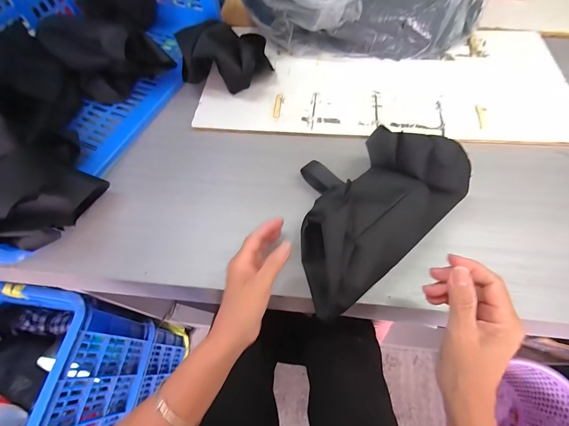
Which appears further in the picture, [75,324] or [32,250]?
[75,324]

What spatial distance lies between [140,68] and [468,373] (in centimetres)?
68.3

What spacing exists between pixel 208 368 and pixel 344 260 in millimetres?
188

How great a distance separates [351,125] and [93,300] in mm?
692

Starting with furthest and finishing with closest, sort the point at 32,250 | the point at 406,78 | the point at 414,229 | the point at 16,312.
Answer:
1. the point at 16,312
2. the point at 406,78
3. the point at 32,250
4. the point at 414,229

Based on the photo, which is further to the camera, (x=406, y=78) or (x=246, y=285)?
(x=406, y=78)

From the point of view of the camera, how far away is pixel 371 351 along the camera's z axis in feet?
1.573

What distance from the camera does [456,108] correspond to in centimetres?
52.7

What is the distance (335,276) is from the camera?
33.4 centimetres

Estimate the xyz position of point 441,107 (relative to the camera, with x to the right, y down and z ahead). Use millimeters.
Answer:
(287, -193, 529)

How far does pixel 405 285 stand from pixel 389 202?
0.394ft

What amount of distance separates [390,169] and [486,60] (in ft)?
1.281

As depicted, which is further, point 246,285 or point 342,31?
point 342,31

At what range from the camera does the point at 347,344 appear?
0.493 m

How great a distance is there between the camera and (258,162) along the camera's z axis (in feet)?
1.573

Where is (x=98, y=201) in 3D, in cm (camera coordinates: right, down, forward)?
(-29.2, -1.7, 45.4)

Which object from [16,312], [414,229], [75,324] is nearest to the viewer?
[414,229]

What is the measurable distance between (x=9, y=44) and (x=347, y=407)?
824 millimetres

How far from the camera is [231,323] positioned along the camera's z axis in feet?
1.008

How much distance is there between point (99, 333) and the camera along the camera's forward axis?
23.03 inches

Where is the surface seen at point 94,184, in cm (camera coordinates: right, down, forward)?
(-28.4, -4.2, 43.2)

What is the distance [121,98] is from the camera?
1.863 feet

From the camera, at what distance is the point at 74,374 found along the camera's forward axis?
0.535 metres
